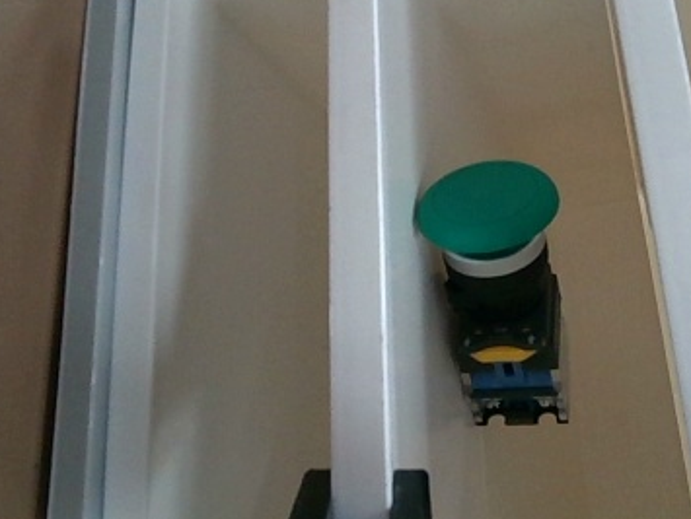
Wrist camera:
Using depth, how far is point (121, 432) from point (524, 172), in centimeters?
roughly 11.8 cm
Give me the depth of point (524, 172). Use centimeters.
Maybe 18.8 cm.
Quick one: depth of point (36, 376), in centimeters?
I'd estimate 19.2 cm.
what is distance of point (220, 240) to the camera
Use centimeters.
Maybe 22.7 cm.
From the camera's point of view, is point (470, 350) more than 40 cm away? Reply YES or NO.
NO
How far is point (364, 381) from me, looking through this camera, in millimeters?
The camera is 148 mm from point (364, 381).
